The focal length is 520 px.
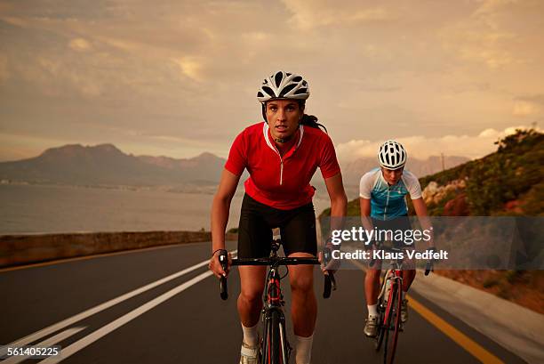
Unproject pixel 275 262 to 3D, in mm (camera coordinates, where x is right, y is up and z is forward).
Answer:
(20, -523, 3346)

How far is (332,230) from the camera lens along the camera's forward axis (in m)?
3.50

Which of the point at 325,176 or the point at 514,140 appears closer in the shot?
the point at 325,176

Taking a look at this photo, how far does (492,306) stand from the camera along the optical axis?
711 centimetres

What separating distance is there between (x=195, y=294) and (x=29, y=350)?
4.04 m

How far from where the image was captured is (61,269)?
1121 centimetres

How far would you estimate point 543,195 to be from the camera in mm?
9977

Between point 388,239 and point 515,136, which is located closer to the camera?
point 388,239

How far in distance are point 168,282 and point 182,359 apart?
5.35 m

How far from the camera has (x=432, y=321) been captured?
22.2 ft

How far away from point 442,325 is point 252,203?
3.79 meters

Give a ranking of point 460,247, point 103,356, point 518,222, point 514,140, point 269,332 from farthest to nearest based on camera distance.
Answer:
point 514,140, point 460,247, point 518,222, point 103,356, point 269,332

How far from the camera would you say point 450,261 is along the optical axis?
11.4m

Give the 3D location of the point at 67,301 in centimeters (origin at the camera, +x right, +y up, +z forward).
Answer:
(-298, -173, 753)

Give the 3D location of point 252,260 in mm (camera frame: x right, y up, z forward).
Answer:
(-126, -491, 3252)

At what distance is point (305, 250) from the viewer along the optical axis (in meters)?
3.77

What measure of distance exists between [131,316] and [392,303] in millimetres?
3385

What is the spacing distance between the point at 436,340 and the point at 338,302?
2.64m

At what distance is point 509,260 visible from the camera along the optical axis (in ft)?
29.7

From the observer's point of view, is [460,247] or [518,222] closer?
[518,222]

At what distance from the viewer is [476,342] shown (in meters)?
5.63

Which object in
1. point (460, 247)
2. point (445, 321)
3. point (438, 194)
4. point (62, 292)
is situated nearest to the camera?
point (445, 321)

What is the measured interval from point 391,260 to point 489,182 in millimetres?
8689
